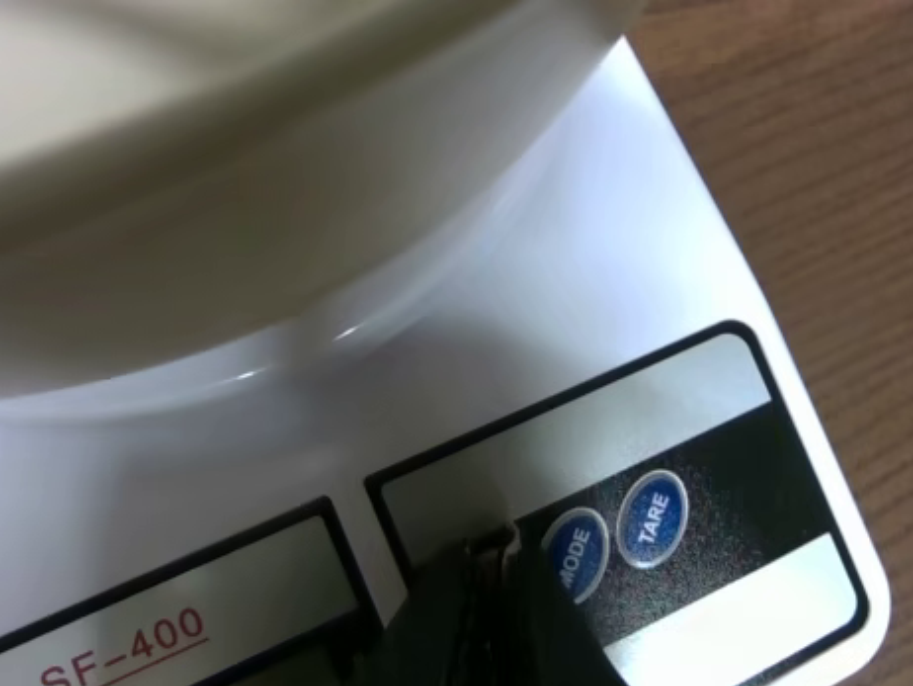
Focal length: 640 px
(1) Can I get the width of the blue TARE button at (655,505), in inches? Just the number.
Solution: 0.4
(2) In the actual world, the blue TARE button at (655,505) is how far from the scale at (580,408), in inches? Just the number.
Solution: 0.8
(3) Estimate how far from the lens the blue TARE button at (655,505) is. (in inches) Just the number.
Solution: 4.1
